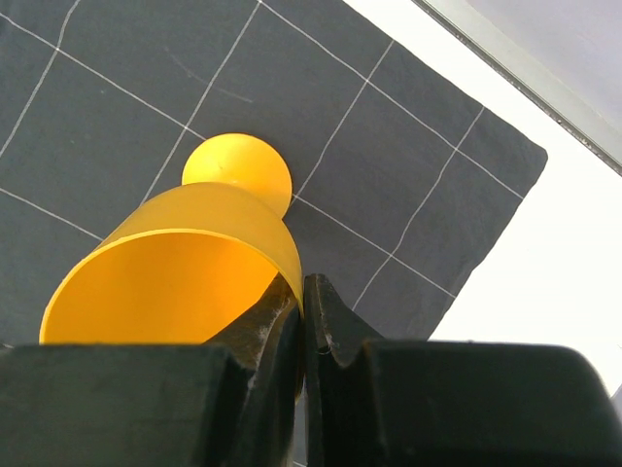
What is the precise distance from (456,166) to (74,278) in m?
0.266

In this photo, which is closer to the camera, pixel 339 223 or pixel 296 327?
pixel 296 327

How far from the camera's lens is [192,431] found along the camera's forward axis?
28 millimetres

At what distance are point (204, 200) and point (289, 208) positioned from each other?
15.6cm

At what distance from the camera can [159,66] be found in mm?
245

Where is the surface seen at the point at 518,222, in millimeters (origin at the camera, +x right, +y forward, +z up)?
(173, 313, 7)

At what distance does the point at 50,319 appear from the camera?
0.102m

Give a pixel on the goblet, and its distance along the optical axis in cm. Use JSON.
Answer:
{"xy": [186, 271], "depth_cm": 16.4}

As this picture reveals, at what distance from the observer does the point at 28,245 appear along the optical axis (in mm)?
254

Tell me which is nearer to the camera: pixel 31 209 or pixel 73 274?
pixel 73 274

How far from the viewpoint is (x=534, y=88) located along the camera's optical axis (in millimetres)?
294

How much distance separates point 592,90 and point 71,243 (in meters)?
0.405

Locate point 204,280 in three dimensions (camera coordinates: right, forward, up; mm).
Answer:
(-46, 169, -22)

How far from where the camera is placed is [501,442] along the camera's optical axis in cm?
2.8

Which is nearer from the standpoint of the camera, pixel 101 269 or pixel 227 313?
pixel 101 269

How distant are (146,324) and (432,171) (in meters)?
0.229

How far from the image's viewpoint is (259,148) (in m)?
0.261

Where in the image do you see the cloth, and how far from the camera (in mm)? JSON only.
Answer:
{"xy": [388, 147], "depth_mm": 281}

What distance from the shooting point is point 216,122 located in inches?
10.15
